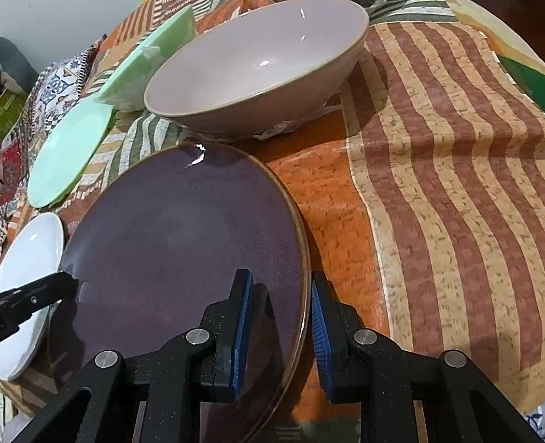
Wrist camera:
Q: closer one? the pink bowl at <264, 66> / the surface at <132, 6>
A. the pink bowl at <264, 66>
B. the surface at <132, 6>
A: A
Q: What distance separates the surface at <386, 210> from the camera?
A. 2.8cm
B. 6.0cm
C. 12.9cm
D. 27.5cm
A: C
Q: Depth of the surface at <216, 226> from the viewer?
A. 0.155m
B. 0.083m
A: A
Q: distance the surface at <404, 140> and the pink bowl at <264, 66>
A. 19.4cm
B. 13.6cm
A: B
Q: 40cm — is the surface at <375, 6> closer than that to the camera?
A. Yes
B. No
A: A
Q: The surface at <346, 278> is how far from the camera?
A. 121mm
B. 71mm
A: A
